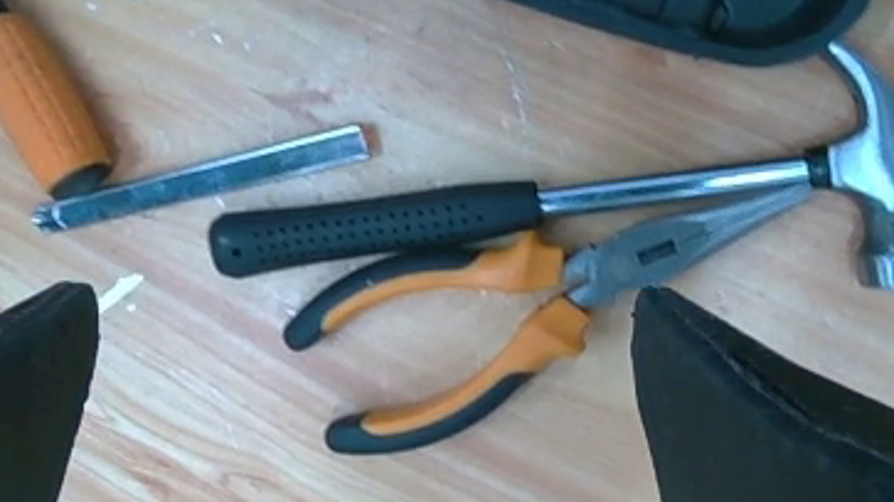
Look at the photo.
Operator: To hold on to the metal bar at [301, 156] for as long as possible while panning, which way should the camera go, left or right?
Robot: Left.
Operator: Would it be wrong to say the metal bar is in the right half of the picture?
Robot: Yes.
